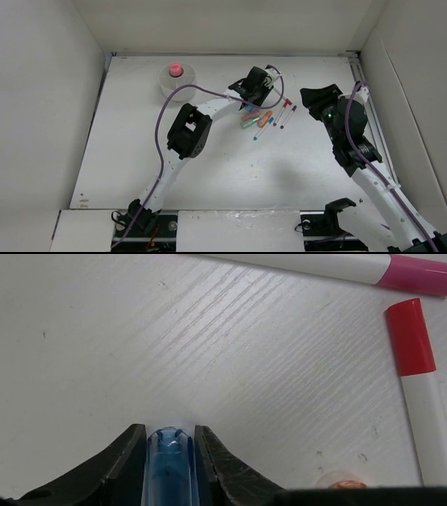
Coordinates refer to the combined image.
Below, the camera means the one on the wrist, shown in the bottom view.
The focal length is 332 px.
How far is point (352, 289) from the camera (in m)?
0.142
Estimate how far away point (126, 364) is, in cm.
15.4
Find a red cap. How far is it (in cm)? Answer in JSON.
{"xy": [413, 349], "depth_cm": 13.4}
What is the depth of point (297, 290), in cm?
14.5
